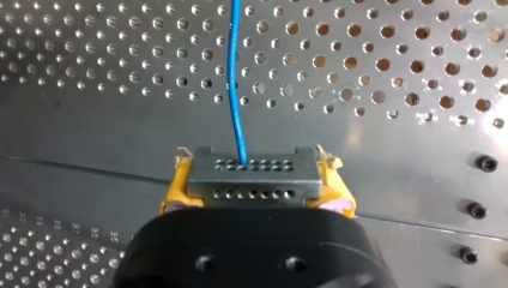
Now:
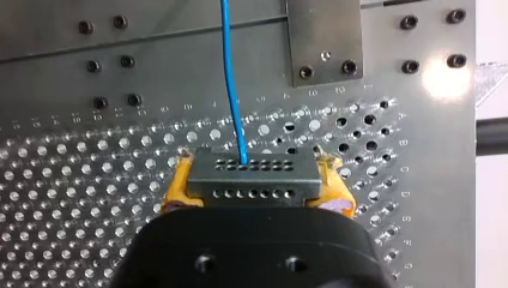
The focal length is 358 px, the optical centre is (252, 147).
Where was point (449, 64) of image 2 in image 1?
out of view
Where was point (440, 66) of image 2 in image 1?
out of view
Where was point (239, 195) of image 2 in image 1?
moved
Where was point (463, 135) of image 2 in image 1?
out of view
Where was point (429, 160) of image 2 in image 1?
out of view
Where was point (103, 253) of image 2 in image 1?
out of view
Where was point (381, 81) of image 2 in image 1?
out of view
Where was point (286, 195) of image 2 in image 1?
moved
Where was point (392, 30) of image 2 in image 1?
out of view
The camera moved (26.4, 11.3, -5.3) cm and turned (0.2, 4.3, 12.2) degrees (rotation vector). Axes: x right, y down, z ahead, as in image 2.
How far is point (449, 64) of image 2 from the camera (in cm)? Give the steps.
In image 1: out of view, so can't triangulate
Depth ≈ 25.3 cm
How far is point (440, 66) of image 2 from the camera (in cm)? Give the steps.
In image 1: out of view, so can't triangulate
Depth ≈ 25.6 cm
